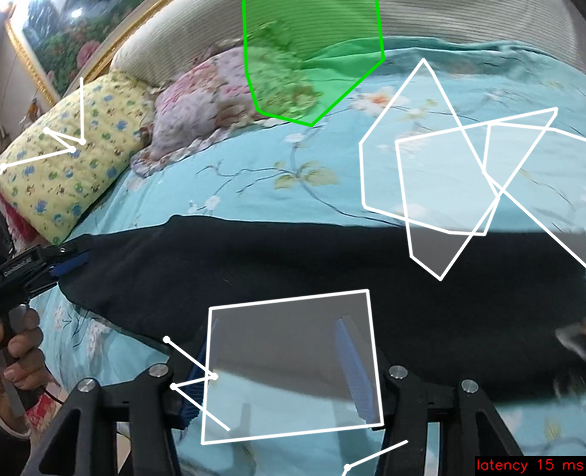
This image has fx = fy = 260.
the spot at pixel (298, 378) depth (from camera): 6 inches.
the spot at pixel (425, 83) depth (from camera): 15 inches.
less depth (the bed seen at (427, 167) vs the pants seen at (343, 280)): The pants.
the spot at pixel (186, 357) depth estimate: 3 inches.
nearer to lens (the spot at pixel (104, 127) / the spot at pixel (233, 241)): The spot at pixel (233, 241).
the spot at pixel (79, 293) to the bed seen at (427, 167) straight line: 20 inches.
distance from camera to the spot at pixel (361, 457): 4 inches.
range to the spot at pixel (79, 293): 11 inches.
